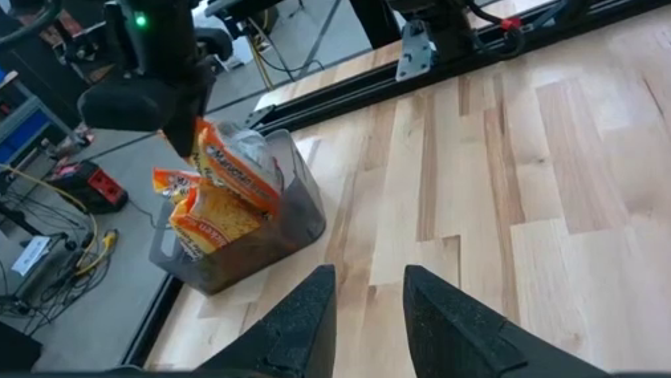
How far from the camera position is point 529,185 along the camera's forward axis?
0.398 meters

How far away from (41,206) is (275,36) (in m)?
2.538

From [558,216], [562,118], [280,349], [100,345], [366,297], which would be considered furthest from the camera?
[100,345]

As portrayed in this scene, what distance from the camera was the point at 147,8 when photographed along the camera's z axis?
0.327 metres

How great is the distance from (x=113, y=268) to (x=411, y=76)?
8.190ft

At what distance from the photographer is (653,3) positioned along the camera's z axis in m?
0.488

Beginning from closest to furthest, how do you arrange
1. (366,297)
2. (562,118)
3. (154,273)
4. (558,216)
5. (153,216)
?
(558,216) < (366,297) < (562,118) < (154,273) < (153,216)

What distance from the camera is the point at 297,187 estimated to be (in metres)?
0.460

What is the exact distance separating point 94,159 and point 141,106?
4.551 metres

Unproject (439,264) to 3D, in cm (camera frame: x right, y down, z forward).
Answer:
(9.3, 6.8, 38.2)

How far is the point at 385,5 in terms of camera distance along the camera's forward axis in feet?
3.165

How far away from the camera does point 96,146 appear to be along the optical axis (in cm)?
455.8

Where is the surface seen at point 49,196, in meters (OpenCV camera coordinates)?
(-2.397, 0.067, 3.551)

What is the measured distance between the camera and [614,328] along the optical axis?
0.278m

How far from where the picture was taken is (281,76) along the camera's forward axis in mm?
3387

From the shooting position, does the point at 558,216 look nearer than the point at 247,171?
Yes

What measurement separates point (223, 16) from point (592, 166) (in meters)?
0.956

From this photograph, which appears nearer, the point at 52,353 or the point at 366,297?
the point at 366,297

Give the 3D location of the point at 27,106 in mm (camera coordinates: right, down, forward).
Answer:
(-3149, -839, 4355)

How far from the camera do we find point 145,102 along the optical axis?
305mm

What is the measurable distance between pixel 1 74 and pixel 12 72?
167mm

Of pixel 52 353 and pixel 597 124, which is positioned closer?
pixel 597 124

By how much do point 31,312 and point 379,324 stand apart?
3055 millimetres
